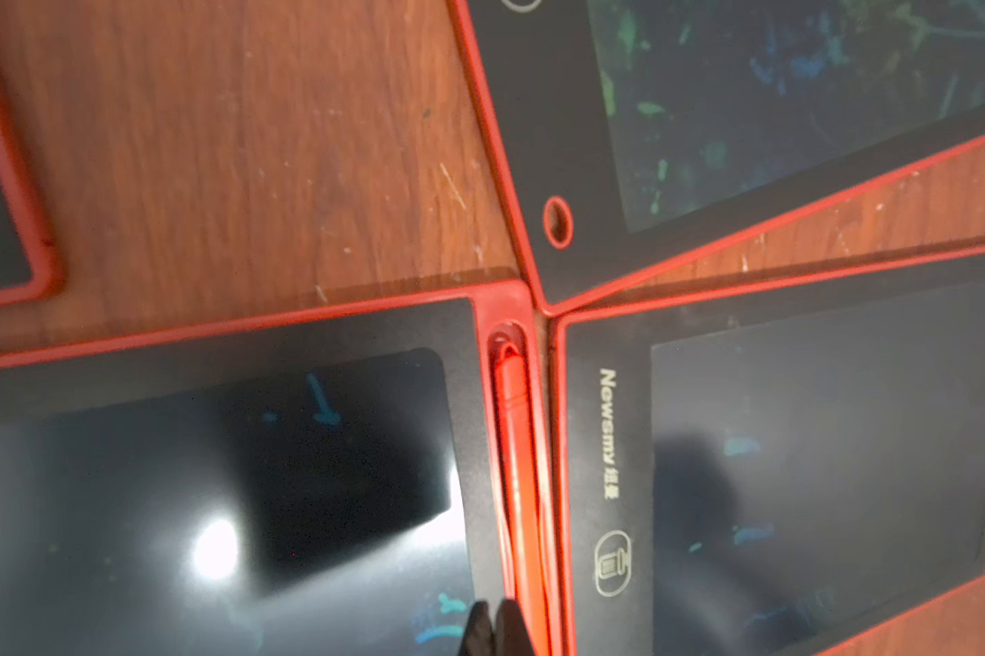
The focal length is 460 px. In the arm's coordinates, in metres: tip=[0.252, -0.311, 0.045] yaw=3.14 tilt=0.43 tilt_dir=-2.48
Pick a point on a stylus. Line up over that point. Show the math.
Stylus: at (515, 470)
Going straight down, the gripper lands at: (465, 537)
Gap right in the image ~ 0.013 m
Gap up in the image ~ 0.016 m
Image right, in the arm's axes = (cos(yaw), sin(yaw)) = (cos(3.14), sin(3.14)) = (-1.000, 0.002)
Image up, in the arm's axes = (-sin(yaw), cos(yaw)) = (-0.002, -1.000)
Move = gap right * image right + gap up * image up = 0.013 * (-1.000, 0.002) + 0.016 * (-0.002, -1.000) = (-0.013, -0.016) m
New position = tip + move = (0.252, -0.311) + (-0.013, -0.016) = (0.239, -0.327) m
Length of the move = sqrt((-0.013)**2 + (-0.016)**2) = 0.021 m
Lined up before the move (within 0.02 m)? 0.021 >= 0.02, so no
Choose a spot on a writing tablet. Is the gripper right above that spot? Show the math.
Writing tablet: at (63, 569)
Going straight down, the gripper lands at: (465, 537)
Gap right in the image ~ -0.083 m
Gap up in the image ~ 0.010 m (as if seen from straight overhead; perspective puts the point's pixel below the landing spot)
Image right, in the arm's axes = (cos(yaw), sin(yaw)) = (cos(3.14), sin(3.14)) = (-1.000, 0.002)
Image up, in the arm's axes = (-sin(yaw), cos(yaw)) = (-0.002, -1.000)
Move = gap right * image right + gap up * image up = -0.083 * (-1.000, 0.002) + 0.010 * (-0.002, -1.000) = (0.083, -0.010) m
New position = tip + move = (0.252, -0.311) + (0.083, -0.010) = (0.335, -0.321) m
Length of the move = sqrt(0.083**2 + (-0.010)**2) = 0.084 m
Lined up (within 0.02 m)? 0.084 >= 0.02, so no
